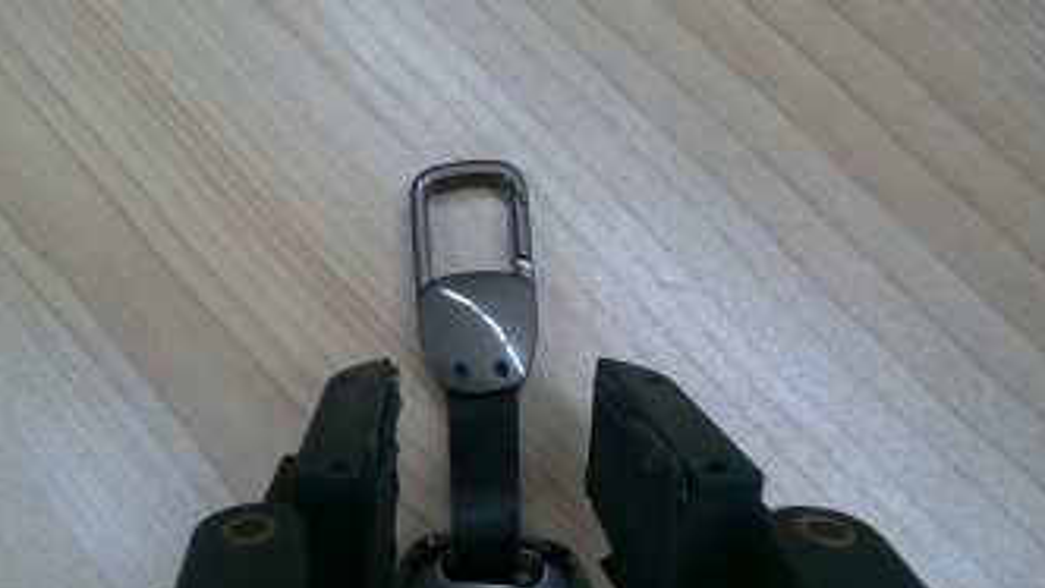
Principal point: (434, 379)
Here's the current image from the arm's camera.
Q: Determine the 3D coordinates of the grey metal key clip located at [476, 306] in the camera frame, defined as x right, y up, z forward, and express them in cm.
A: (0.7, 1.2, 11.7)
